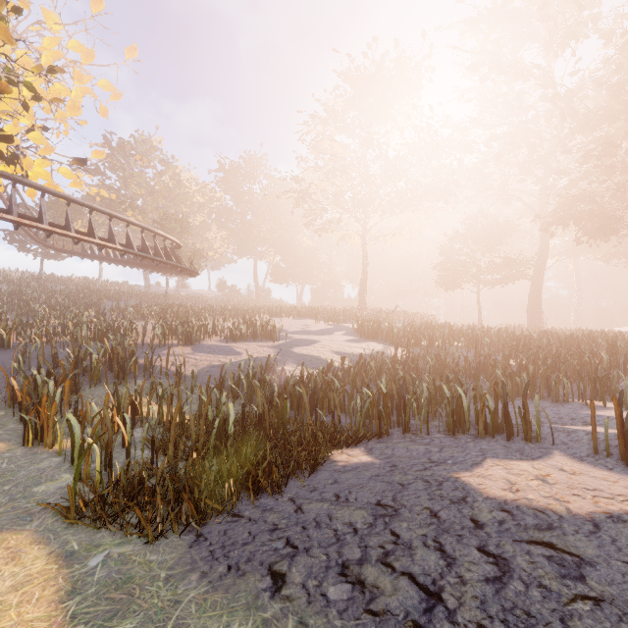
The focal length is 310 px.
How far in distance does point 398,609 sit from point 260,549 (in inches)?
54.0

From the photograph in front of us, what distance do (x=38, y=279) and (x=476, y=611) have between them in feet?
183

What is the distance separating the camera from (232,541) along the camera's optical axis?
3236 mm

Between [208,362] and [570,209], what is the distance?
1202 inches

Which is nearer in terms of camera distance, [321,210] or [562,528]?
[562,528]

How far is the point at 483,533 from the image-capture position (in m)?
3.31

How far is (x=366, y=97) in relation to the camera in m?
29.9

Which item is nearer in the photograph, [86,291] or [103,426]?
[103,426]

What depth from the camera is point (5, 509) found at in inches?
154

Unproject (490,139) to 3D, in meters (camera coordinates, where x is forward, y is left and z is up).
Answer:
(27.17, -15.24, 15.07)

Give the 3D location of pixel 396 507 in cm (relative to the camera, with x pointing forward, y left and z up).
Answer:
(385, -102, -238)

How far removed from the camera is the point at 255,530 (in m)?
3.42

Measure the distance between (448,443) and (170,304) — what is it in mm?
36041

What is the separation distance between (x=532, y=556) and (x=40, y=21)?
1868 cm

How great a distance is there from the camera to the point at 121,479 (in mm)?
4000

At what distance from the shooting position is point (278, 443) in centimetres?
616

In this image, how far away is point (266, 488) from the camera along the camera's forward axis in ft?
13.4

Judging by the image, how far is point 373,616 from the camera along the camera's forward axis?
232cm

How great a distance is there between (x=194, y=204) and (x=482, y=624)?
207 feet

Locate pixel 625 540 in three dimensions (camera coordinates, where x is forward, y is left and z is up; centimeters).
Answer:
(317, -315, -228)

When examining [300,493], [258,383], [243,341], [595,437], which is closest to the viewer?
[300,493]

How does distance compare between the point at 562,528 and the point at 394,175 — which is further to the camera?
the point at 394,175

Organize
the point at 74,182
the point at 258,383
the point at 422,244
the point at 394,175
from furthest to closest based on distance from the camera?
the point at 422,244 → the point at 394,175 → the point at 74,182 → the point at 258,383
